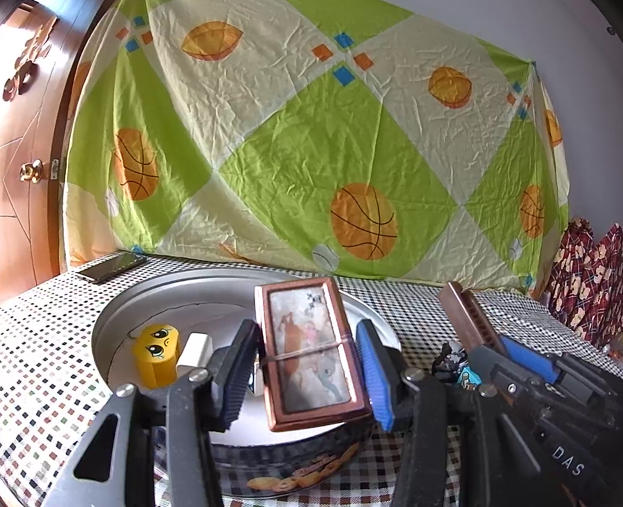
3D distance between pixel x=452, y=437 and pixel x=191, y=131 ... 62.5 centimetres.
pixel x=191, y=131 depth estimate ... 44.4 centimetres.
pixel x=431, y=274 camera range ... 57.2 centimetres.
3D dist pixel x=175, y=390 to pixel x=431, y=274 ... 60.8 centimetres.
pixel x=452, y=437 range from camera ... 15.7 centimetres.
